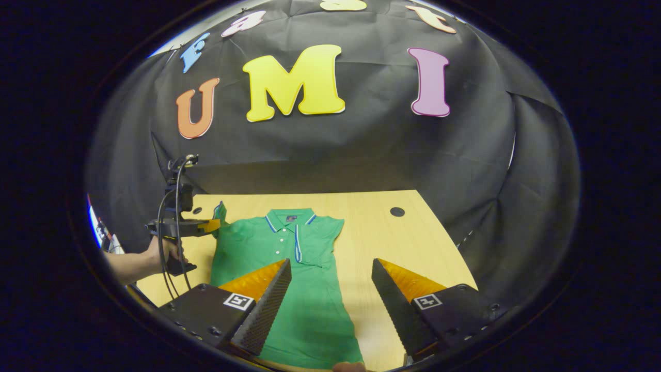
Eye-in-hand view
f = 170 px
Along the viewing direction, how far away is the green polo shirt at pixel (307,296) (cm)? 28.5
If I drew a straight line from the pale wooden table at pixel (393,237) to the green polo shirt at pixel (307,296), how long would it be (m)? 0.301
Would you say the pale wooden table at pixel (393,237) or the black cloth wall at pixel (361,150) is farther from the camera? black cloth wall
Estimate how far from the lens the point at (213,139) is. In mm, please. 522
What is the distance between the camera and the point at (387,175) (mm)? 627
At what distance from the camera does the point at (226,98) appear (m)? 0.434
